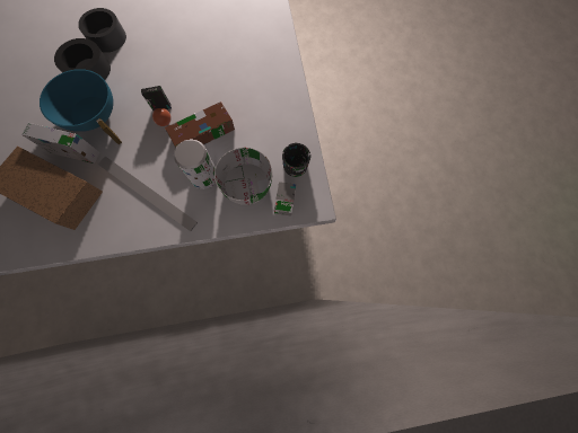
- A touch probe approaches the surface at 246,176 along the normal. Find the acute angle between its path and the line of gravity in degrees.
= 0
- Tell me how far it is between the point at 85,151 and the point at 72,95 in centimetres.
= 18.2
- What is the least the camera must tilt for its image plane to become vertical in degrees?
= 75
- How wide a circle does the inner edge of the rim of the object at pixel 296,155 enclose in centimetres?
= 5.7
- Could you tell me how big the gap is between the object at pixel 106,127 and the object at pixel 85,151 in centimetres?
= 4.6
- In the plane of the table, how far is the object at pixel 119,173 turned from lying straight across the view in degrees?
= 35
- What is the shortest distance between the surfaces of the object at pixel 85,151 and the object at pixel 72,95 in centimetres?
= 1.7
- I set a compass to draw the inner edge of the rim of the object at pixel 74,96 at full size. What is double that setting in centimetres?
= 14.9
